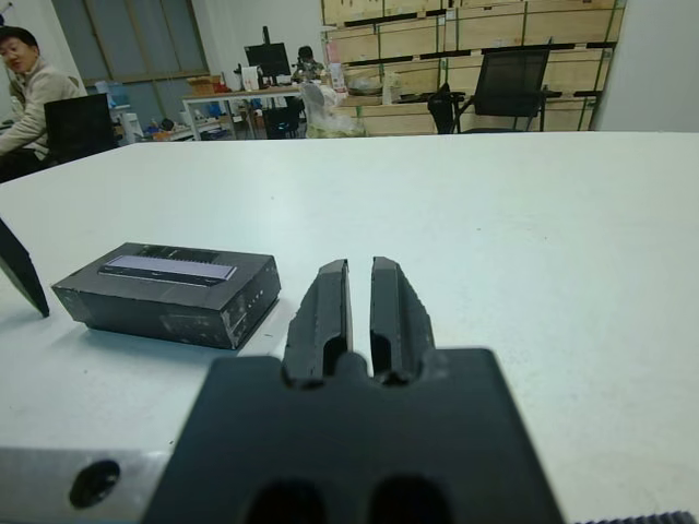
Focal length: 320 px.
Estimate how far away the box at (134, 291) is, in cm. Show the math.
True size: about 12.5 cm
Edge pixels: (56, 284), (273, 304)
Size in the image = sqrt((273 - 56)^2 + (304 - 284)^2) = 218 px
Distance from the camera = focal length * true size / size in the image = 320 * 12.5 / 218 = 18.3 cm
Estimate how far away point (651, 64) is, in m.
1.704
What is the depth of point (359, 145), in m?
0.605
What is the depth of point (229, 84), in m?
3.204
